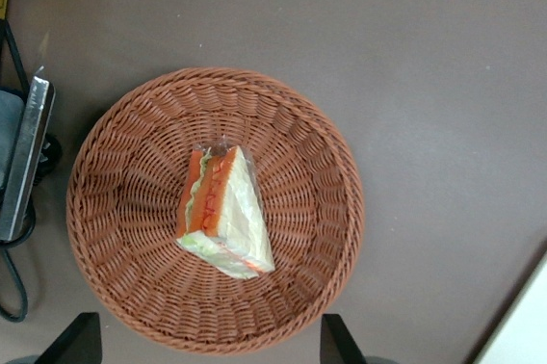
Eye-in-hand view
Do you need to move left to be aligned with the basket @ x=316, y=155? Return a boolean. false
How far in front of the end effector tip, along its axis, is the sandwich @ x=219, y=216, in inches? about 5.2 in
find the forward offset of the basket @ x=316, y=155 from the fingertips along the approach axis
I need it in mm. about 222 mm
